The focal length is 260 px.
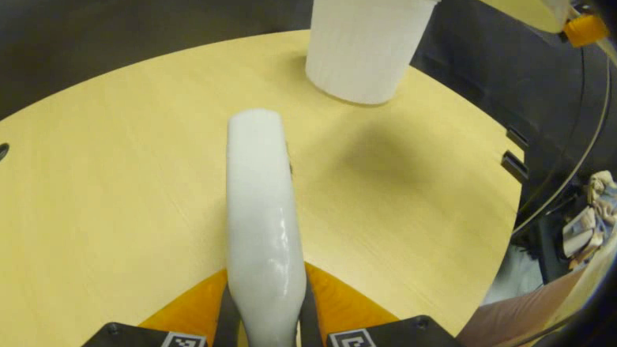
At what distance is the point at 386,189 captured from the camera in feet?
0.995

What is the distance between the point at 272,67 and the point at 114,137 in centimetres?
32.5

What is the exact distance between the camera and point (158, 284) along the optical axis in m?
0.173

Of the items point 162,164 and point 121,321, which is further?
point 162,164

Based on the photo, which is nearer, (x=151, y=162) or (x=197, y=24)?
(x=151, y=162)

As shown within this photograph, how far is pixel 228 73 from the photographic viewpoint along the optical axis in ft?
1.338

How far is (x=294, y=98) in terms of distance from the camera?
39.1 cm

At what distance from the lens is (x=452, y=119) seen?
0.466 meters

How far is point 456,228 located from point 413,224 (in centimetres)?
7.3

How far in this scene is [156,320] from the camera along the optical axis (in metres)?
0.073

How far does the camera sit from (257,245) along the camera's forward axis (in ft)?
0.362

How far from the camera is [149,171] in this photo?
0.245 m

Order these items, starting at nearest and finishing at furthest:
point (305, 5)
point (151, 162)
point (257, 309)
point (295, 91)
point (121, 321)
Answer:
point (257, 309) → point (121, 321) → point (151, 162) → point (295, 91) → point (305, 5)

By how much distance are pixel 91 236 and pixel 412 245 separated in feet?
1.116

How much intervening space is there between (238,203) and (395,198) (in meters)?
0.227

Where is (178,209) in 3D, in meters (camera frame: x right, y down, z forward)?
(-0.128, 0.043, 0.226)

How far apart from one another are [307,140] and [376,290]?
0.223 m

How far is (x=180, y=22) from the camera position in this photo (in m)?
0.388

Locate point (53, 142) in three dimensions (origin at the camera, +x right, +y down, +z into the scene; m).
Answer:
(-0.366, -0.043, 0.223)

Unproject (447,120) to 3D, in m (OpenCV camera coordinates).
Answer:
(0.293, -0.115, 0.457)

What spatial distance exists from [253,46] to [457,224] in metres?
0.566

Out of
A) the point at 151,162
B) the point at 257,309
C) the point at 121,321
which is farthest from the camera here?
the point at 151,162

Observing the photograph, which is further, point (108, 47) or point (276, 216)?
point (108, 47)
